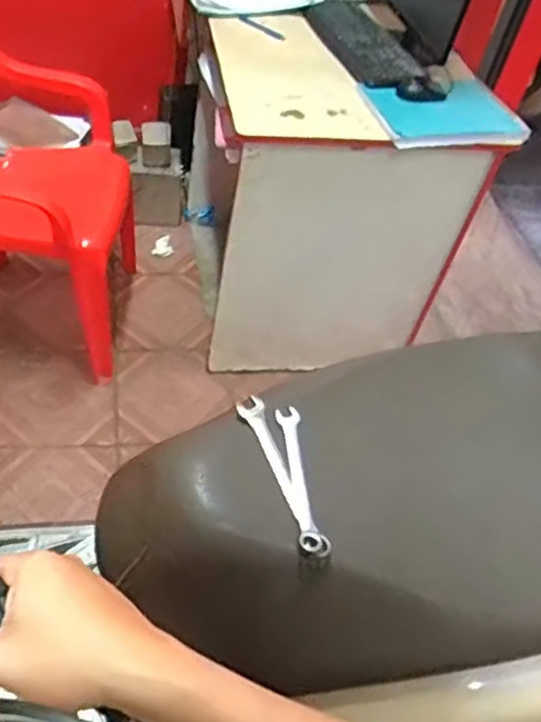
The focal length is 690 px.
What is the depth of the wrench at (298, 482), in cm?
64.0
